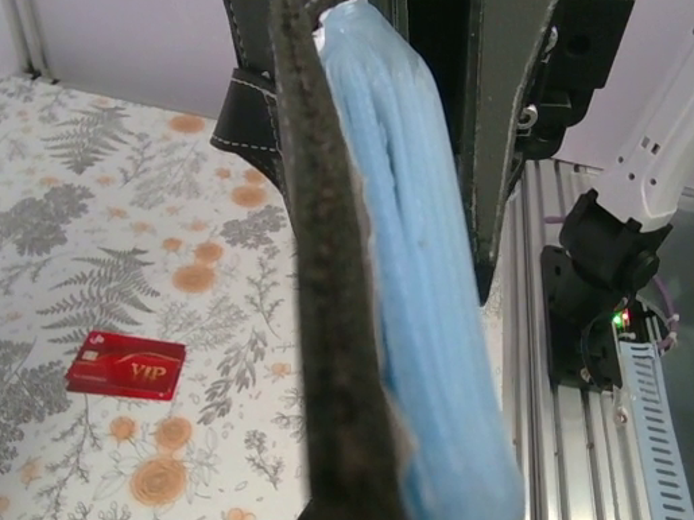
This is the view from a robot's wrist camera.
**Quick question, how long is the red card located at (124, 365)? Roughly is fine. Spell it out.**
Nine centimetres

